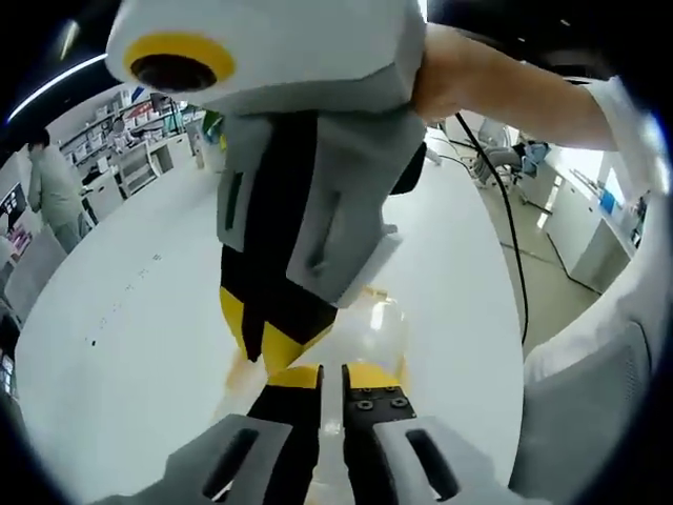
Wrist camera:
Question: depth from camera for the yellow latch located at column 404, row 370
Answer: Roughly 20.0 centimeters.

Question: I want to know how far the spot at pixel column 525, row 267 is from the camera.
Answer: It's roughly 131.9 centimeters from the lens.

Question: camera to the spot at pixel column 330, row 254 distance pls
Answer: It's roughly 6.7 centimeters from the lens.

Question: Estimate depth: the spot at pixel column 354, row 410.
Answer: About 6.8 centimeters from the camera.

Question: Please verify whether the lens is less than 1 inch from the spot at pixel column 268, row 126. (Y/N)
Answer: N

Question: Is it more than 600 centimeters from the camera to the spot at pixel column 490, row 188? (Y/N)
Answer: N

